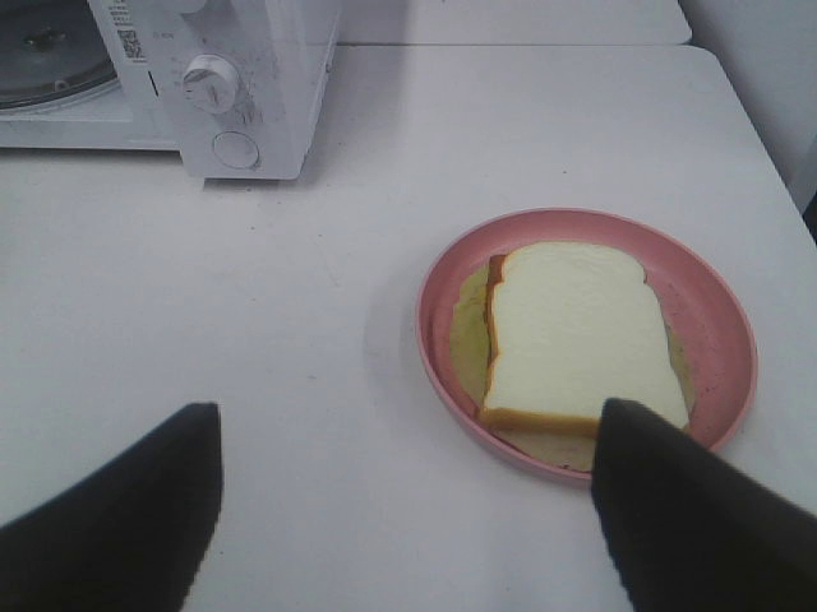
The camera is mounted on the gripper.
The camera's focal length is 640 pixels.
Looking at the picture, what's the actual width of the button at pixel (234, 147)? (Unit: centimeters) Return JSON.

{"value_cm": 3.5}

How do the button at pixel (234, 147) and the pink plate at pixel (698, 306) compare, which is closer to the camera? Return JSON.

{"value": "pink plate"}

